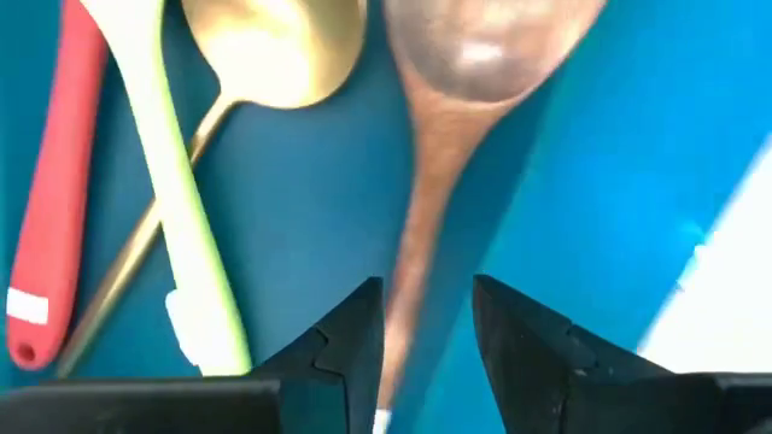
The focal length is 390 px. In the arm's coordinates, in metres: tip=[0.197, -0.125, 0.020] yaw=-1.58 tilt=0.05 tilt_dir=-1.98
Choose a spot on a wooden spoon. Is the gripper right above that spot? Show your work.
Wooden spoon: at (465, 109)
Where the gripper would land: (416, 254)
Gap right in the picture ≈ 0.013 m
Gap up in the picture ≈ 0.046 m
Picture right, in the arm's axes = (cos(yaw), sin(yaw)) = (cos(-1.58), sin(-1.58)) = (-0.009, -1.000)
Picture up, in the arm's axes = (-sin(yaw), cos(yaw)) = (1.000, -0.009)
Move = gap right × picture right + gap up × picture up = 0.013 × (-0.009, -1.000) + 0.046 × (1.000, -0.009) = (0.046, -0.013) m
Goal = tip + move = (0.197, -0.125) + (0.046, -0.013) = (0.243, -0.138) m
Length of the move = √(0.046² + (-0.013)²) = 0.048 m
Lined up (within 0.02 m)? 0.048 ≥ 0.02, so no
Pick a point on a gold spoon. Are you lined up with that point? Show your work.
Gold spoon: at (259, 60)
Where the gripper would land: (416, 254)
Gap right in the picture ≈ -0.047 m
Gap up in the picture ≈ 0.061 m
Picture right, in the arm's axes = (cos(yaw), sin(yaw)) = (cos(-1.58), sin(-1.58)) = (-0.009, -1.000)
Picture up, in the arm's axes = (-sin(yaw), cos(yaw)) = (1.000, -0.009)
Move = gap right × picture right + gap up × picture up = -0.047 × (-0.009, -1.000) + 0.061 × (1.000, -0.009) = (0.061, 0.046) m
Goal = tip + move = (0.197, -0.125) + (0.061, 0.046) = (0.258, -0.079) m
Length of the move = √(0.061² + 0.046²) = 0.076 m
Lined up (within 0.02 m)? 0.076 ≥ 0.02, so no
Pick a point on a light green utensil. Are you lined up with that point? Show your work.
Light green utensil: at (169, 193)
Where the gripper would land: (416, 254)
Gap right in the picture ≈ -0.075 m
Gap up in the picture ≈ 0.023 m
Picture right, in the arm's axes = (cos(yaw), sin(yaw)) = (cos(-1.58), sin(-1.58)) = (-0.009, -1.000)
Picture up, in the arm's axes = (-sin(yaw), cos(yaw)) = (1.000, -0.009)
Move = gap right × picture right + gap up × picture up = -0.075 × (-0.009, -1.000) + 0.023 × (1.000, -0.009) = (0.024, 0.075) m
Goal = tip + move = (0.197, -0.125) + (0.024, 0.075) = (0.221, -0.050) m
Length of the move = √(0.024² + 0.075²) = 0.079 m
Lined up (within 0.02 m)? 0.079 ≥ 0.02, so no
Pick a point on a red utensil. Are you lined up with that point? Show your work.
Red utensil: at (54, 181)
Where the gripper would land: (416, 254)
Gap right in the picture ≈ -0.118 m
Gap up in the picture ≈ 0.024 m
Picture right, in the arm's axes = (cos(yaw), sin(yaw)) = (cos(-1.58), sin(-1.58)) = (-0.009, -1.000)
Picture up, in the arm's axes = (-sin(yaw), cos(yaw)) = (1.000, -0.009)
Move = gap right × picture right + gap up × picture up = -0.118 × (-0.009, -1.000) + 0.024 × (1.000, -0.009) = (0.025, 0.118) m
Goal = tip + move = (0.197, -0.125) + (0.025, 0.118) = (0.222, -0.007) m
Length of the move = √(0.025² + 0.118²) = 0.121 m
Lined up (within 0.02 m)? 0.121 ≥ 0.02, so no
